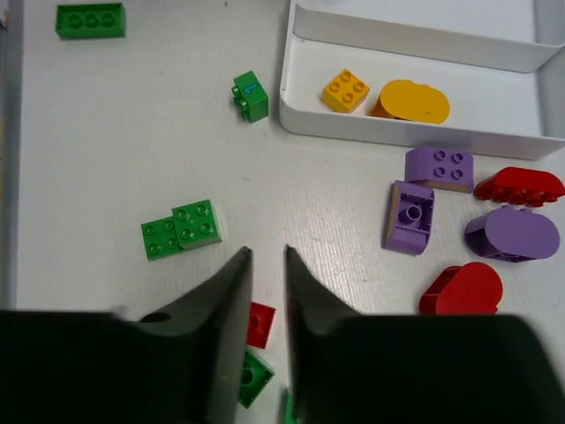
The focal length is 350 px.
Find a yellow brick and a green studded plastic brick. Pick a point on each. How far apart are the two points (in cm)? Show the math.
Yellow brick: pixel (346, 92), depth ≈ 31.6 cm
Green studded plastic brick: pixel (102, 19), depth ≈ 34.6 cm
Difference in the image plane ≈ 25.5 cm
Depth difference = 34.6 - 31.6 = 3.0 cm
Total distance = sqrt(difference in the image plane^2 + depth difference^2) = sqrt(25.5^2 + 3.0^2) = 25.7 cm
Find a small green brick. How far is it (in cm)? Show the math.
Pixel: (197, 229)
Edges: (176, 230), (216, 219)
Span in the image = sqrt((216 - 176)^2 + (230 - 219)^2) = 41 px
True span ≈ 3.3 cm
Distance from the camera = focal length * true span / span in the image = 350 * 3.3 / 41 = 28.2 cm
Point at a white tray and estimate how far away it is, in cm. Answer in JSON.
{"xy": [497, 119], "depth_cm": 34.2}
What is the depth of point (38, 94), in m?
0.331
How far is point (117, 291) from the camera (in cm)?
28.9
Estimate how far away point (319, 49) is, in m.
0.353
